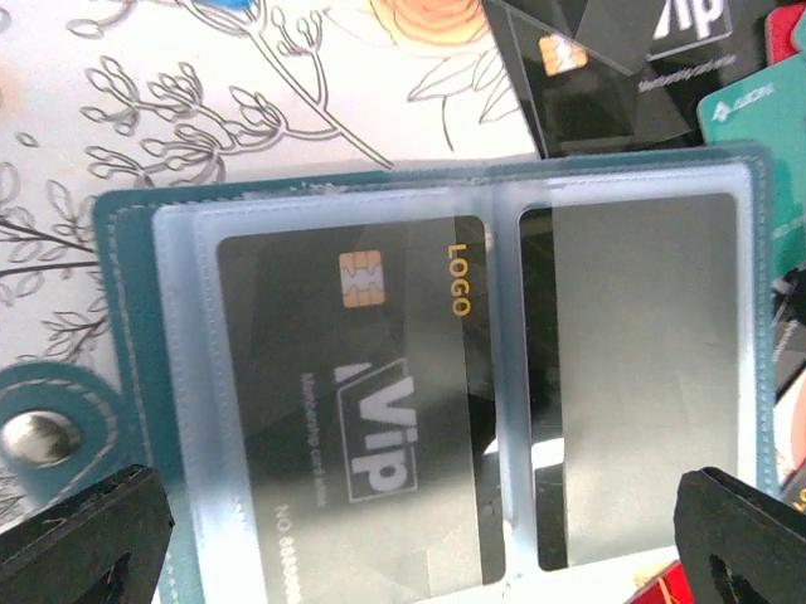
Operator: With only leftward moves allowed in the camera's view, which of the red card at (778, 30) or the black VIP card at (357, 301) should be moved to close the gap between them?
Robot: the red card
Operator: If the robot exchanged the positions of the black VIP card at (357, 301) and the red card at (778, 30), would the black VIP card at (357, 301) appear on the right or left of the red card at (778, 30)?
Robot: right
